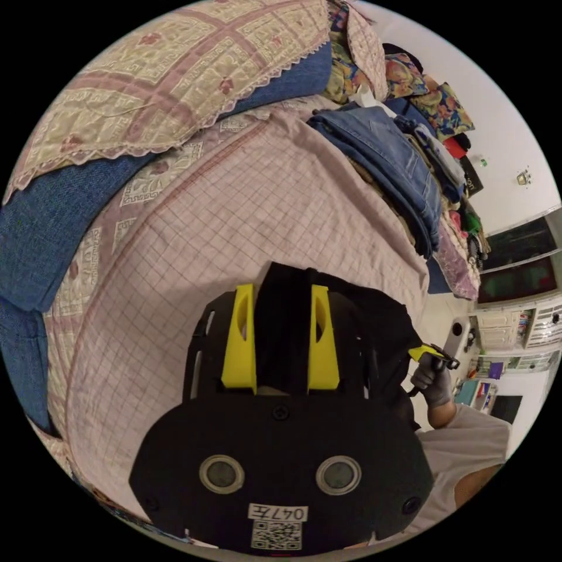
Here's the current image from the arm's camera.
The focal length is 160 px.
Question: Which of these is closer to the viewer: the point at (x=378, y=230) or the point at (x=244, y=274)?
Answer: point at (x=244, y=274)

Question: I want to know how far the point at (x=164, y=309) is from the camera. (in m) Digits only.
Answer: 0.225

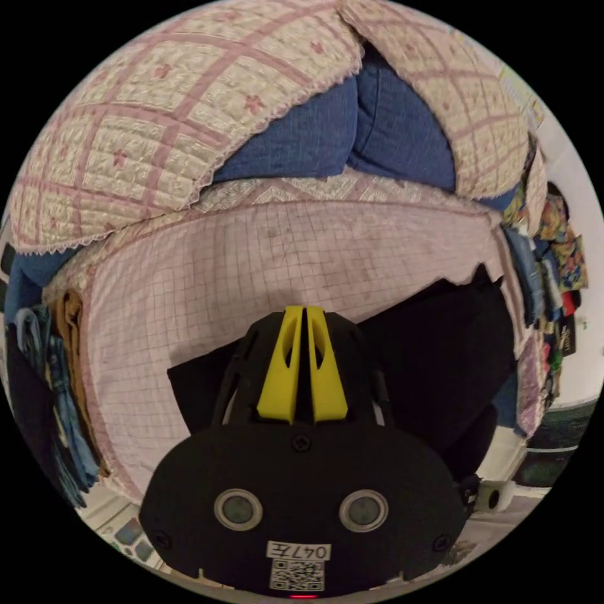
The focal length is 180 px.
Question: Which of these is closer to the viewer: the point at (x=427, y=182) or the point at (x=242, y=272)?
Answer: point at (x=242, y=272)

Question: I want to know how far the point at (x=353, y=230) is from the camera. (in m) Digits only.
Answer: 0.379

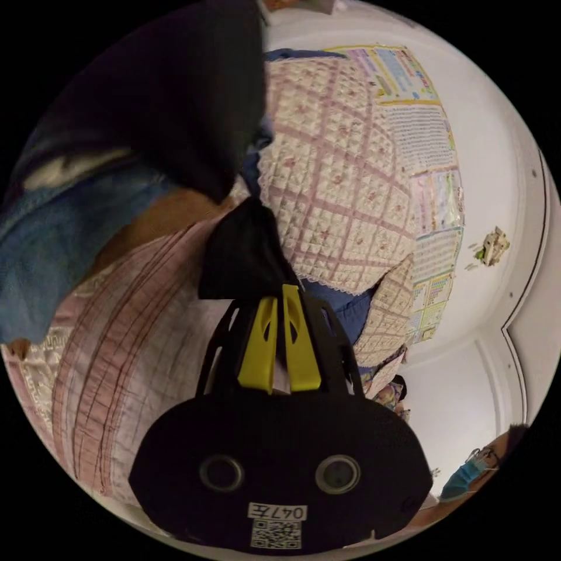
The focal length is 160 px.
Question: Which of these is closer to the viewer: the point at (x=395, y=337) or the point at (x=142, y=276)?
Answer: point at (x=142, y=276)

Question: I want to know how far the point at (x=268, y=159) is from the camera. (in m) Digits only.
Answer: 0.440

